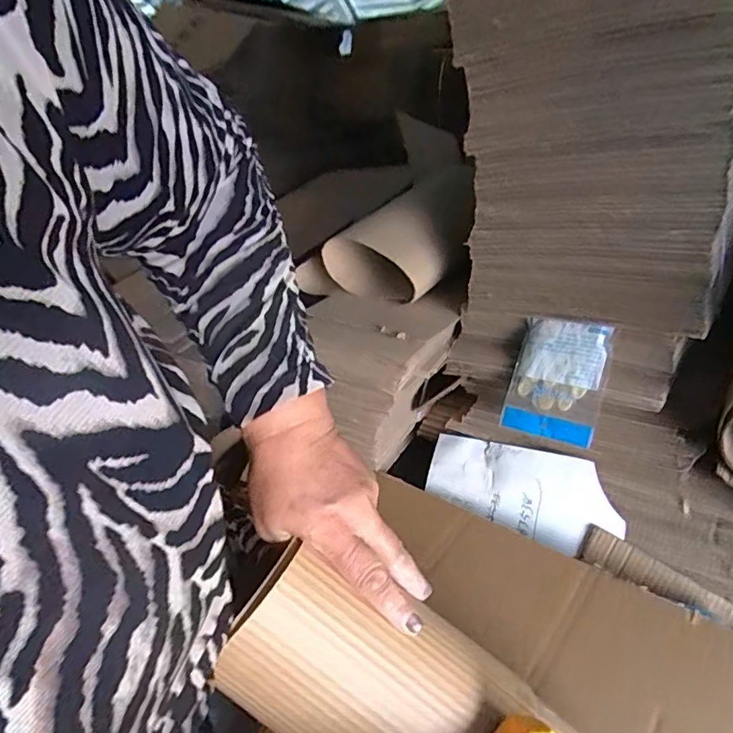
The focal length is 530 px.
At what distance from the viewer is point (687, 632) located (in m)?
0.56

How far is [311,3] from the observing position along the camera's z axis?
231.3cm

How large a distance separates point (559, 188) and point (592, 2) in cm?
21.0

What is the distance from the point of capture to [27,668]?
15.1 centimetres

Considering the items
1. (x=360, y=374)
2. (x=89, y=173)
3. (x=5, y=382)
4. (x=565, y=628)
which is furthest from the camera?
(x=360, y=374)

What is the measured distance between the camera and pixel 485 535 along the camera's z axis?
0.74 meters

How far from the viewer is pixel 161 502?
0.621 feet

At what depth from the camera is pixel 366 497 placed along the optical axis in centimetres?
33.8

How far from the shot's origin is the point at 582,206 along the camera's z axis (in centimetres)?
70.1

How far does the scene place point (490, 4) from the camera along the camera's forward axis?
0.62 meters

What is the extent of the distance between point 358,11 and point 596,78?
7.076 ft

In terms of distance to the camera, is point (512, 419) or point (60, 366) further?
point (512, 419)

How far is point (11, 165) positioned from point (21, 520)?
0.339 feet

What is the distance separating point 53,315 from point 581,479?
2.413ft

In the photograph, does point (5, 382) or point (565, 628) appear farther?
point (565, 628)

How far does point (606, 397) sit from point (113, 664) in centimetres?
68.9

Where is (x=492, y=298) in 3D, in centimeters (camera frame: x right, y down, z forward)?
(19.8, -10.2, 81.1)

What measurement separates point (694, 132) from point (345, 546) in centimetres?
58.5

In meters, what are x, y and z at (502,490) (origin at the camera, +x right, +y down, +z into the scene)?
(0.219, 0.199, 0.812)

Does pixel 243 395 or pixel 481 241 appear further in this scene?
pixel 481 241

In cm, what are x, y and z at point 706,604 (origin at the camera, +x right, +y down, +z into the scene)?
(42.6, 29.9, 60.9)

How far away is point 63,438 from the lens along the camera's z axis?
16.7cm

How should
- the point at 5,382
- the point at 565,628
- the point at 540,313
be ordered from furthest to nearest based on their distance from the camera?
the point at 540,313, the point at 565,628, the point at 5,382
